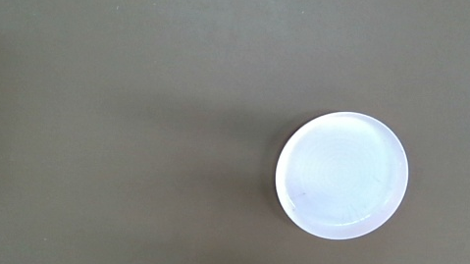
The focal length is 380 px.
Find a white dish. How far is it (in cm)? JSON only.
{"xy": [341, 171], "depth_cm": 53.5}
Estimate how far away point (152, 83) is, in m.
0.511
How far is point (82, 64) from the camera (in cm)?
50.4
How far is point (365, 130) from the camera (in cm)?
51.6
